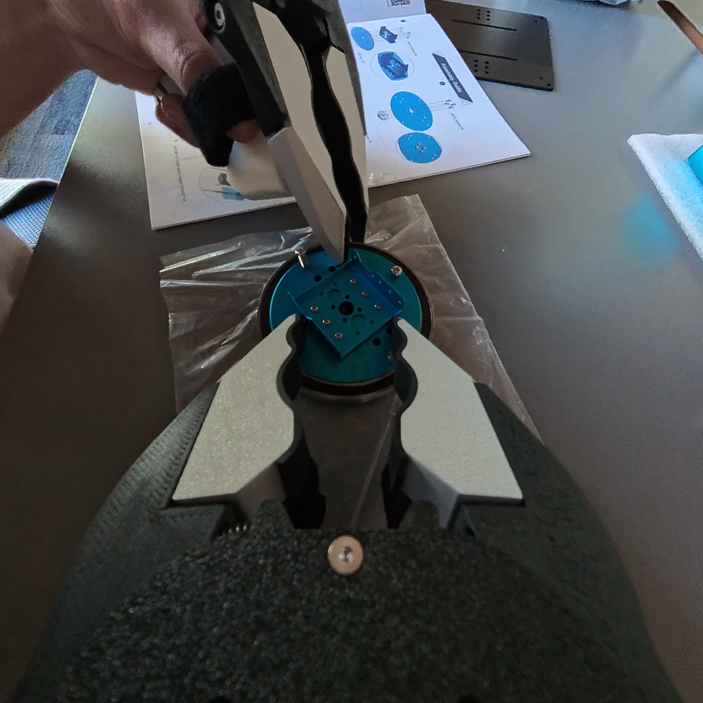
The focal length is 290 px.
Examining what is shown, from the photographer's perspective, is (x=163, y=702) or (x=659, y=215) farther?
(x=659, y=215)

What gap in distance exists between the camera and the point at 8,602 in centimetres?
12.0

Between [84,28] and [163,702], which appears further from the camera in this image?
[84,28]

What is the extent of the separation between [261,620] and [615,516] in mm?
175

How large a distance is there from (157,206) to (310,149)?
0.129m

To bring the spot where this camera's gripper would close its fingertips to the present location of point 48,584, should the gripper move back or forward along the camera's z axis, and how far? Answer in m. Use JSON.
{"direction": "back", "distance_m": 0.030}

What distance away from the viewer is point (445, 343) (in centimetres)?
17.1

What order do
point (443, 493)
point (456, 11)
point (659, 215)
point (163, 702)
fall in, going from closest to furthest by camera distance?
point (163, 702) → point (443, 493) → point (659, 215) → point (456, 11)

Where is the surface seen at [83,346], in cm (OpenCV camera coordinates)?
(-14.6, -0.2, 16.1)

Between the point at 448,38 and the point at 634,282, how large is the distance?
0.967 ft

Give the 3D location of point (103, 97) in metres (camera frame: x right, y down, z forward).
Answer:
(-0.198, -0.203, 0.236)

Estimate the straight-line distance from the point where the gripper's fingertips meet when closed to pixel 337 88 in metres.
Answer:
0.122

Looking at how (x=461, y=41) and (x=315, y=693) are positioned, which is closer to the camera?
(x=315, y=693)

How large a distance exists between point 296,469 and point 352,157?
0.162m

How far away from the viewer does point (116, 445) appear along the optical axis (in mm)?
143

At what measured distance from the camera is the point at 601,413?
16.0 centimetres

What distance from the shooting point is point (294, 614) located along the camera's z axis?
43mm

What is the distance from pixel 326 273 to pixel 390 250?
0.053 meters

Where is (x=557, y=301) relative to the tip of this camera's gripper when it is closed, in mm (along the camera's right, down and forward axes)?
(130, -16, 33)

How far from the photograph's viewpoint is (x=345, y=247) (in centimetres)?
16.1

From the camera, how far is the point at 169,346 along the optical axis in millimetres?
163

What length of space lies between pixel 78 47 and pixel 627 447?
360 mm

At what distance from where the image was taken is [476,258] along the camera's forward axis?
0.196 meters

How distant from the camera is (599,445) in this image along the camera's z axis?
0.504 ft

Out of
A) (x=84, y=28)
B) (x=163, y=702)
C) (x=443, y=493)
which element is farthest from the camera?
(x=84, y=28)

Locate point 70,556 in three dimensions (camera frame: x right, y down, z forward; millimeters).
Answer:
(-120, 88, 126)

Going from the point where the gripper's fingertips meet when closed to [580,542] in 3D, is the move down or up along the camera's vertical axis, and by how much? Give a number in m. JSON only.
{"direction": "down", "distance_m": 0.050}
